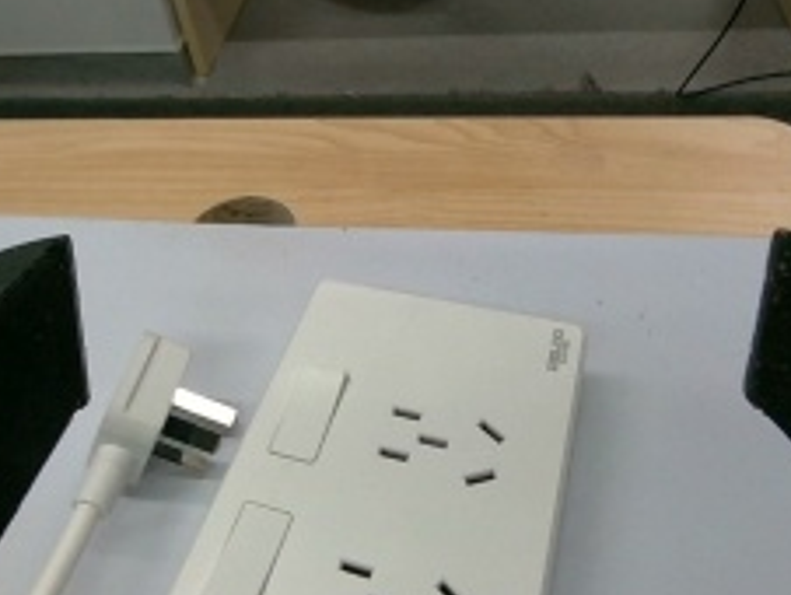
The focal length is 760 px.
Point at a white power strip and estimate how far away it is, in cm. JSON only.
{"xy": [379, 533], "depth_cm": 18.8}
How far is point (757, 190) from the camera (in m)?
0.323
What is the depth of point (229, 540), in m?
0.190
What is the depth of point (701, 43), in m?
1.467
